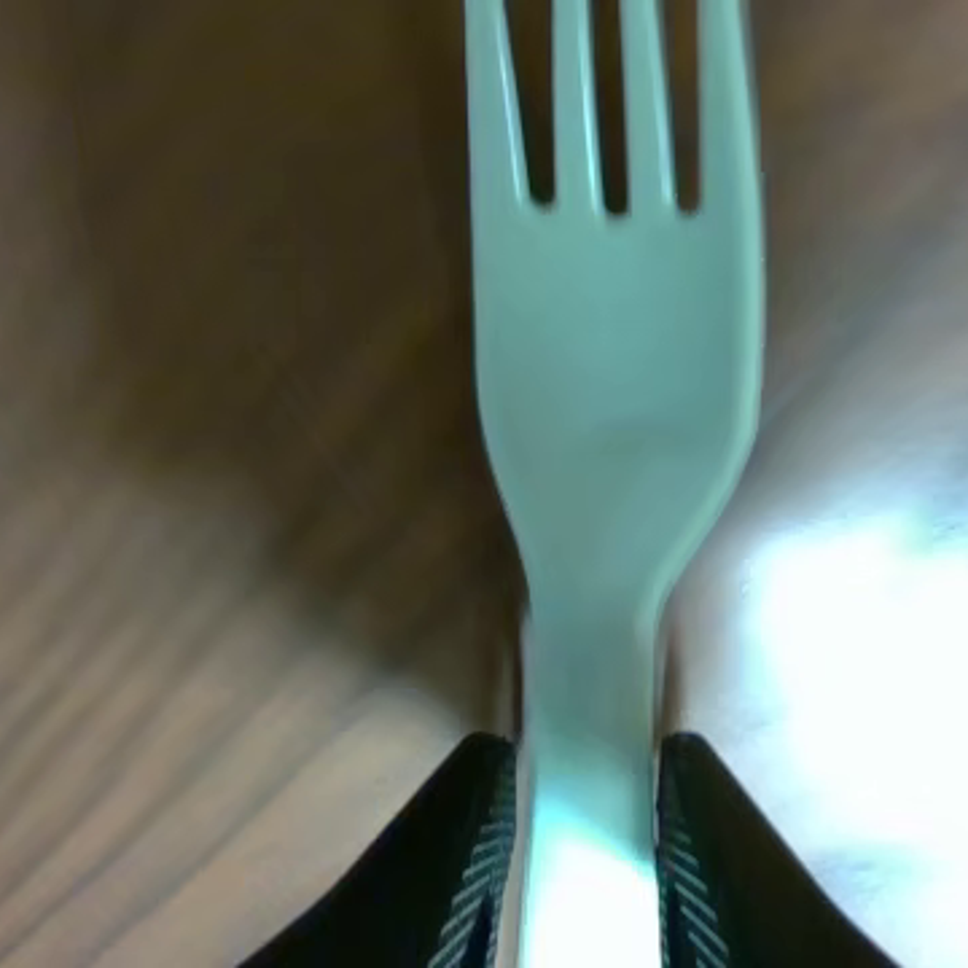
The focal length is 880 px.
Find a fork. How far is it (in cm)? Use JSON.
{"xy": [617, 294], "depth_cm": 7.9}
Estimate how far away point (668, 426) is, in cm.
8.3
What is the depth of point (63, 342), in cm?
8.5
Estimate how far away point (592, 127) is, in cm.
7.5
